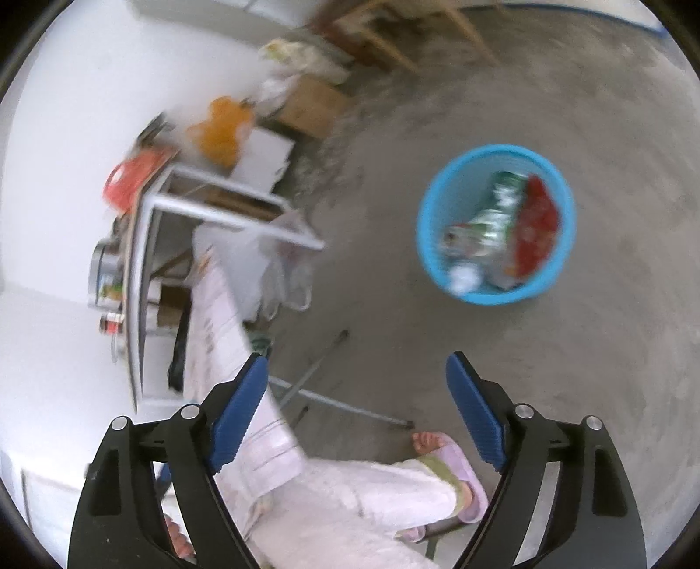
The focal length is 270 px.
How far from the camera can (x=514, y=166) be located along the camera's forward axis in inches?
13.84

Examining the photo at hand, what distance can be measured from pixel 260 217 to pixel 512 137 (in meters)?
1.346

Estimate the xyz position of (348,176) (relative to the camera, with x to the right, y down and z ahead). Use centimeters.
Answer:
(-3.6, -45.9, 102.0)

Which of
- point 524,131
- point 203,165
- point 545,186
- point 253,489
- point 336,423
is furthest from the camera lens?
point 203,165

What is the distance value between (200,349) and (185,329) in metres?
0.930

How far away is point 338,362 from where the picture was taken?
87.9cm

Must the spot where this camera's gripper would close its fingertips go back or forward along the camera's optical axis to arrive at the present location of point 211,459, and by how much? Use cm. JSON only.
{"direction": "back", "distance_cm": 7.2}

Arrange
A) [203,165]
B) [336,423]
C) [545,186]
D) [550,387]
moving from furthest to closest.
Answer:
[203,165], [336,423], [550,387], [545,186]

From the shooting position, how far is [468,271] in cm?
35.2

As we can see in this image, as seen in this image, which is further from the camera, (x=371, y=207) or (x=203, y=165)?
(x=203, y=165)

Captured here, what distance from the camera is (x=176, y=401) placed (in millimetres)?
1177

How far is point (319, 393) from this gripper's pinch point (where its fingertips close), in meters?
0.883

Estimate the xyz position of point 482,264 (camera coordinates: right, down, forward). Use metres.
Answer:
(0.183, -0.037, 0.361)

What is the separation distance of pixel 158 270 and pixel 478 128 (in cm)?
206.3

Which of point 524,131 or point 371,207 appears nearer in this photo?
point 524,131

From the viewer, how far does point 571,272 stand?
0.405m

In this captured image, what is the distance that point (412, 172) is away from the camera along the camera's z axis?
30.15 inches

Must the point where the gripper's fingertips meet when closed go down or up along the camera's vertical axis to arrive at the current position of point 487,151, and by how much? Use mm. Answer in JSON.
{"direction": "up", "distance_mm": 265}

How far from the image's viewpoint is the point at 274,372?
1214 millimetres

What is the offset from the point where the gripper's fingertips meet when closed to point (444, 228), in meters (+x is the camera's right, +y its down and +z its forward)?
(0.159, -0.148, 0.337)

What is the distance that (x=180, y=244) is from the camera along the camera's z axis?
1626 mm

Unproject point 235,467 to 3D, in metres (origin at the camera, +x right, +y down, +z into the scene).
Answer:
(-0.142, 0.206, 0.237)

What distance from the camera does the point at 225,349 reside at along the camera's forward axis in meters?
0.330

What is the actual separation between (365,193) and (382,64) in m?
0.700

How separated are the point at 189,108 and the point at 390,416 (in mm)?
2150

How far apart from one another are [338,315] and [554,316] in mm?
673
